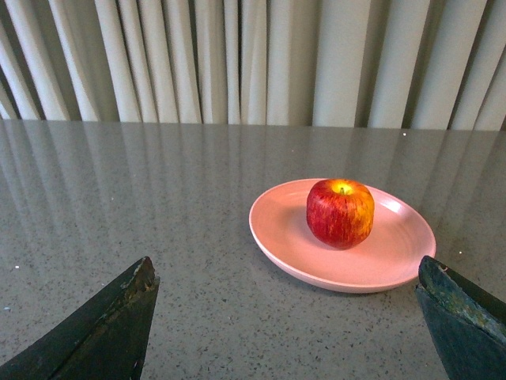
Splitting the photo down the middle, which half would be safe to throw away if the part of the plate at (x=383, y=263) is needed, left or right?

left

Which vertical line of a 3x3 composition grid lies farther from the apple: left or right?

left

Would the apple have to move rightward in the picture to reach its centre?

no

